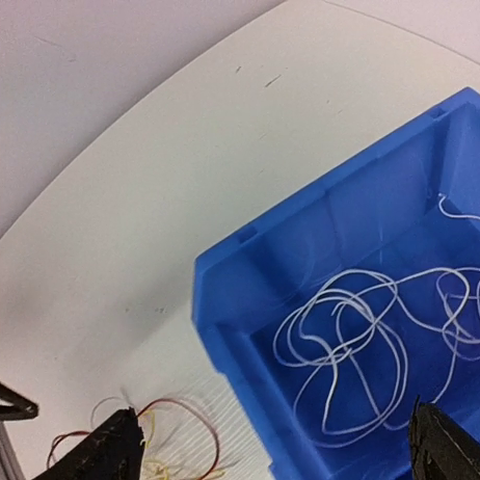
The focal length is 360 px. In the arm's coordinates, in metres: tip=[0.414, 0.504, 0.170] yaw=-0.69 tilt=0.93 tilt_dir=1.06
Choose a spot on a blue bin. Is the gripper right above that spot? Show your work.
Blue bin: pixel (368, 215)
Going straight down, the gripper lands at: (328, 418)
Offset right in the image ~ 0.040 m
Offset up in the image ~ 0.125 m
Image right, in the arm's axes = (cos(yaw), sin(yaw)) = (cos(-0.69), sin(-0.69)) = (0.771, -0.637)
Image up, in the arm's axes = (-sin(yaw), cos(yaw)) = (0.637, 0.771)
Move = offset right * image right + offset up * image up = 0.040 * (0.771, -0.637) + 0.125 * (0.637, 0.771) = (0.110, 0.071) m
New position = tip + move = (0.414, 0.504) + (0.110, 0.071) = (0.524, 0.575) m
Distance to move = sqrt(0.110**2 + 0.071**2) = 0.131 m
Lined up (within 0.02 m)? 0.131 >= 0.02, so no
